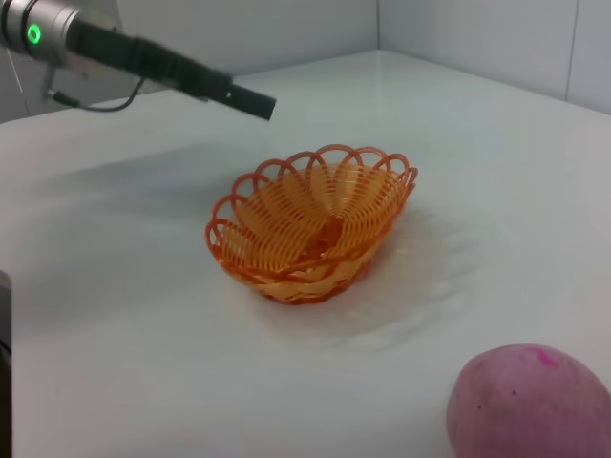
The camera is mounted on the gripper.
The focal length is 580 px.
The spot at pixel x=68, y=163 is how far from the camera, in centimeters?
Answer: Roughly 61.3 cm
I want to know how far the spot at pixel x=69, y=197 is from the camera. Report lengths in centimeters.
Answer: Roughly 53.1 cm
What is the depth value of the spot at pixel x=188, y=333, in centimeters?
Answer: Roughly 33.7 cm
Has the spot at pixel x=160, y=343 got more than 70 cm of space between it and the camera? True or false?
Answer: False
